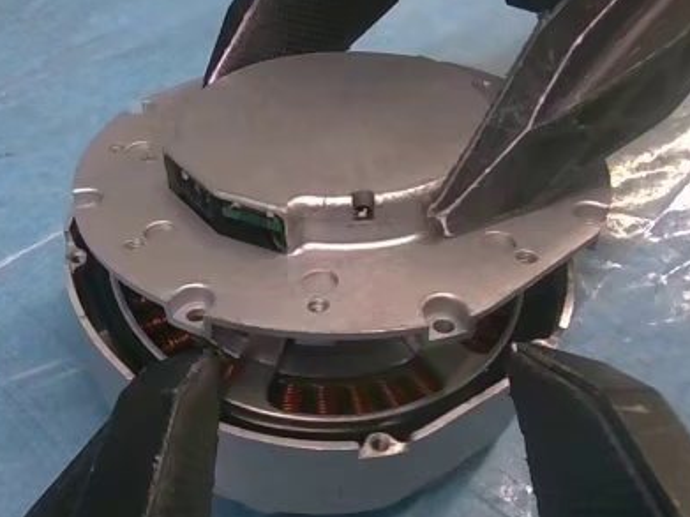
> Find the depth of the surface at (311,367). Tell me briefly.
About 112 mm.
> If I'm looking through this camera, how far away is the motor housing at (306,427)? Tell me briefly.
Somewhere near 110 mm.
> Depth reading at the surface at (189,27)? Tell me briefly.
It's about 240 mm away.
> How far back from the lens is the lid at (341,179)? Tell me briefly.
Somewhere near 99 mm.
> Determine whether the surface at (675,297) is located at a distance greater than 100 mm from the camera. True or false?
True.
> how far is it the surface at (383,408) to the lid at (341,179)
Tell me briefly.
Roughly 39 mm in a straight line.
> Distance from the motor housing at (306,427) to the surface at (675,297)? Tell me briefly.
Just about 113 mm.
